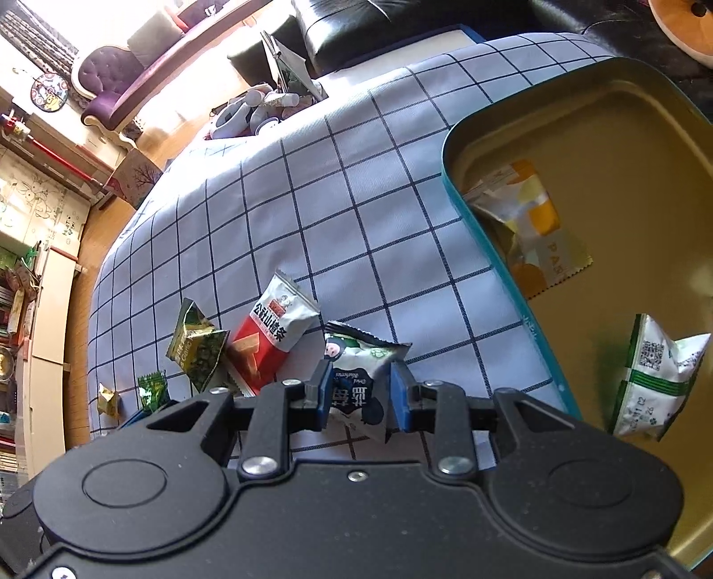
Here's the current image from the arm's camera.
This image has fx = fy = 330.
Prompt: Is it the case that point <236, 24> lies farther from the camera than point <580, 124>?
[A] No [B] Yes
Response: [B] Yes

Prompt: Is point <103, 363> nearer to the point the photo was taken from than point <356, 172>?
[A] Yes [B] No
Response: [B] No

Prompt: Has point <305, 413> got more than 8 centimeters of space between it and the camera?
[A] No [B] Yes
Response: [B] Yes

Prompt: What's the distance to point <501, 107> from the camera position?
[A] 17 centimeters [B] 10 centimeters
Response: [A] 17 centimeters

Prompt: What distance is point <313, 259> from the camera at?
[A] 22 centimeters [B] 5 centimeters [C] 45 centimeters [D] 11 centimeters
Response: [A] 22 centimeters

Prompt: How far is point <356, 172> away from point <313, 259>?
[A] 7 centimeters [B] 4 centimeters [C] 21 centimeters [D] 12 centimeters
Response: [A] 7 centimeters

